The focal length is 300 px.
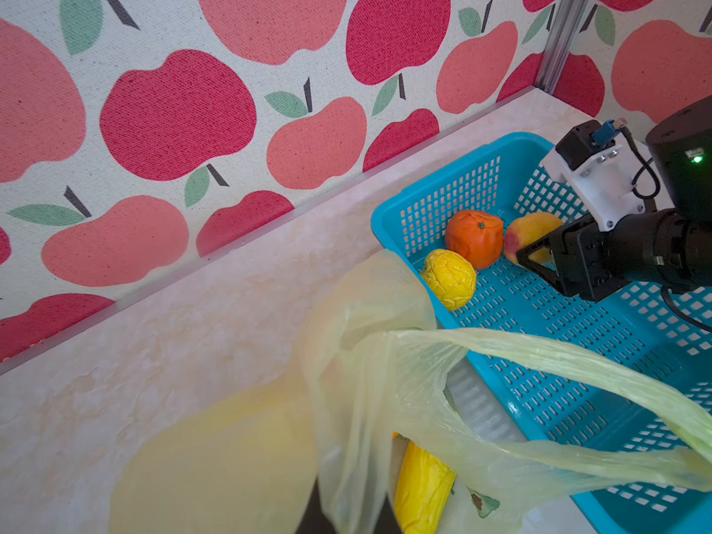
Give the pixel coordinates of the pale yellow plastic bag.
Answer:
[390,370]

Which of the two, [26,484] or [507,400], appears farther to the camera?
[26,484]

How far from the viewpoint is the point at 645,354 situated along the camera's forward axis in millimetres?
349

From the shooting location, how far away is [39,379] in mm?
419

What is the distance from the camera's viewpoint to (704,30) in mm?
450

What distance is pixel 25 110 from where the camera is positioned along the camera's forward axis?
0.30 meters

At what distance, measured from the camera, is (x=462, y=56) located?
53.5 centimetres

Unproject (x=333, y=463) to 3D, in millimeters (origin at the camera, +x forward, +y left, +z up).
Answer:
(77, 6, -47)

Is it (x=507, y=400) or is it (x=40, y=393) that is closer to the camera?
(x=507, y=400)

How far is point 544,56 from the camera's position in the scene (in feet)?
2.07

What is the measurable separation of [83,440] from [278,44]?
20.94 inches

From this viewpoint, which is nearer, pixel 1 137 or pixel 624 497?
pixel 624 497

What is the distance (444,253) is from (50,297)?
575 mm

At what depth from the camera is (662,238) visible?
233 millimetres

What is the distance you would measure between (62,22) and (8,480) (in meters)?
0.49

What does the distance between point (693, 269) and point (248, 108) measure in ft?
1.58

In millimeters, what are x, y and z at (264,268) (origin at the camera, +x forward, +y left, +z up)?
(475, 146, -2)

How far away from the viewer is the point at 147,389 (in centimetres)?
39.6

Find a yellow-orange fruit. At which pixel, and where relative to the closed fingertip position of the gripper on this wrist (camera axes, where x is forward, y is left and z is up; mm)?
[524, 232], offset (269, -206, 89)
